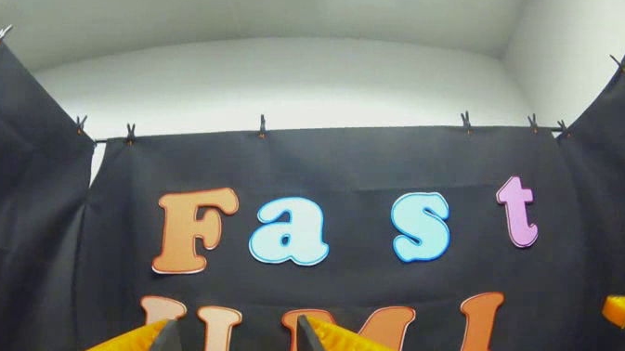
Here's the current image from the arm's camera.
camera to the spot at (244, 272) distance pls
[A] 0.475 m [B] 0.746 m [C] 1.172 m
[B]
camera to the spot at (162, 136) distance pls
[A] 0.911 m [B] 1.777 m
[A]
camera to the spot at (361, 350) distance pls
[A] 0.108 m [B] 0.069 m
[A]
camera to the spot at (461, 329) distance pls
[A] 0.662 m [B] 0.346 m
[A]
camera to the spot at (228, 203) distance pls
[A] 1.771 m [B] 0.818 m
[B]
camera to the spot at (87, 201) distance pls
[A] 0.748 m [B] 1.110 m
[A]
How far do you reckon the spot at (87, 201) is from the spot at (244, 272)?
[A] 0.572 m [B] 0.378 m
[A]
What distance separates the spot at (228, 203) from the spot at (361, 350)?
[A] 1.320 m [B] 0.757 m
[B]
